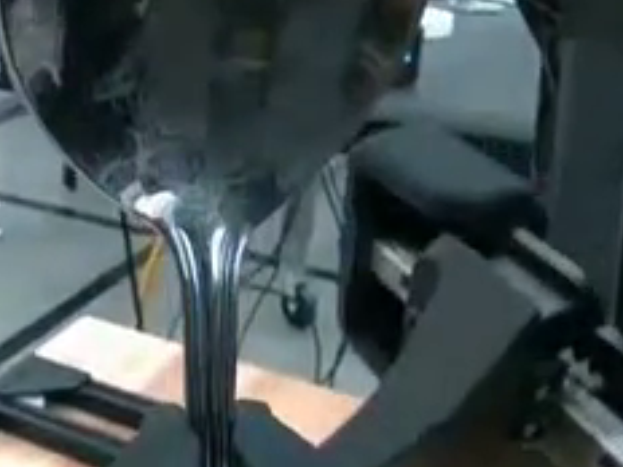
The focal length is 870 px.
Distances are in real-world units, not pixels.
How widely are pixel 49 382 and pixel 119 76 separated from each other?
621mm

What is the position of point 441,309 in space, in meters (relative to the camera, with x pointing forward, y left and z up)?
(0.166, -0.023, -0.014)

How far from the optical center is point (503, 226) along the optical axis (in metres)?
0.18

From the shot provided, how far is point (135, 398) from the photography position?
67.4 centimetres

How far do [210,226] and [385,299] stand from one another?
128 millimetres

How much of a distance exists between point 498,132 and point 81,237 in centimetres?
251.1

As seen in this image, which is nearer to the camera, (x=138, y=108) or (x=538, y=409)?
(x=138, y=108)

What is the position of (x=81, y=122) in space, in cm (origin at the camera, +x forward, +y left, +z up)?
(9.7, 2.6, 1.3)

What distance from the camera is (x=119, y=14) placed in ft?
0.31

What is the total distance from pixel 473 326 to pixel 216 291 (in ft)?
0.25

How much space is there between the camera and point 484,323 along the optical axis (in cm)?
16.2

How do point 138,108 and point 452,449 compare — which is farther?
point 452,449

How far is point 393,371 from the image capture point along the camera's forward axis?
0.16 meters

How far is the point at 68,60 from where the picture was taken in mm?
96

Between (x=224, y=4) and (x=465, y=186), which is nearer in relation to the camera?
(x=224, y=4)

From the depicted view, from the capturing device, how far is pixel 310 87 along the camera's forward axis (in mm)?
103

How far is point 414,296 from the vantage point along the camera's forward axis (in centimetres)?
17.8

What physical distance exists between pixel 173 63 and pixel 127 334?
709 millimetres

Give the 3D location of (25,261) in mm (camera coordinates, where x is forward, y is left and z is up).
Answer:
(2771, 945, -89)

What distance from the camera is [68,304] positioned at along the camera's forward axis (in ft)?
8.29

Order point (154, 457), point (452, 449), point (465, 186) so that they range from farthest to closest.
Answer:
point (465, 186) → point (452, 449) → point (154, 457)

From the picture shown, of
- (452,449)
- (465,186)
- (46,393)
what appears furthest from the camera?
(46,393)

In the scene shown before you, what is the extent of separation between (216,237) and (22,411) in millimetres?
593
